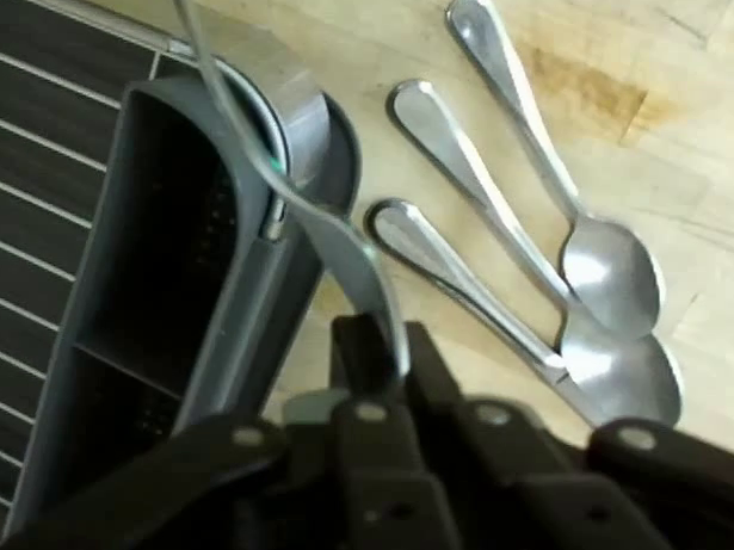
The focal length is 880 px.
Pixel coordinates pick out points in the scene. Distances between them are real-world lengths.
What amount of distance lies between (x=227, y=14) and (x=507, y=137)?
141mm

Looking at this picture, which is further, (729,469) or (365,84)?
(365,84)

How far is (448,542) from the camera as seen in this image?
95mm

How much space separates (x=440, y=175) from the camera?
0.418 m

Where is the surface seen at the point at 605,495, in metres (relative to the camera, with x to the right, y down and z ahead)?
(0.027, 0.025, 0.106)

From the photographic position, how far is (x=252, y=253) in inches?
11.40

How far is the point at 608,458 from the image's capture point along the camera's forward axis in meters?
0.125

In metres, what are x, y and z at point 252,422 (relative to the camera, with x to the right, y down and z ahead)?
(-0.016, 0.021, 0.122)

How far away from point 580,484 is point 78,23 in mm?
340

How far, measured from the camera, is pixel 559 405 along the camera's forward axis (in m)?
0.447

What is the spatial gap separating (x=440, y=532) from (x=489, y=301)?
339 millimetres

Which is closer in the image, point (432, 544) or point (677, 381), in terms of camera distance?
point (432, 544)

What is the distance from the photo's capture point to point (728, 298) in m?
0.415

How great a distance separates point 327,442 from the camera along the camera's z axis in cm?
12.4

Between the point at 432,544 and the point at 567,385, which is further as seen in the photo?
the point at 567,385

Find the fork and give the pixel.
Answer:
(324,232)

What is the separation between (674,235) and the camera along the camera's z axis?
1.345 feet

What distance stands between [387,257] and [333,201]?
65 mm
